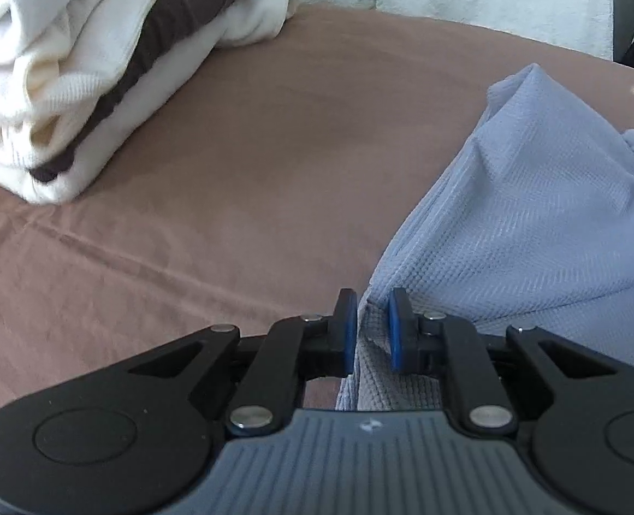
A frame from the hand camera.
Depth reading at the point at (116, 380) (mm)? Digits only. 74
Find the brown sheet and give the pixel. (200, 172)
Depth check: is the point at (205, 3) in front of the point at (255, 368) from the camera's point of view? no
Point to a grey-blue waffle-knit garment. (555, 222)
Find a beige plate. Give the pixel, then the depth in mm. not in the image
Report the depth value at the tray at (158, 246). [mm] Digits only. no tray in view
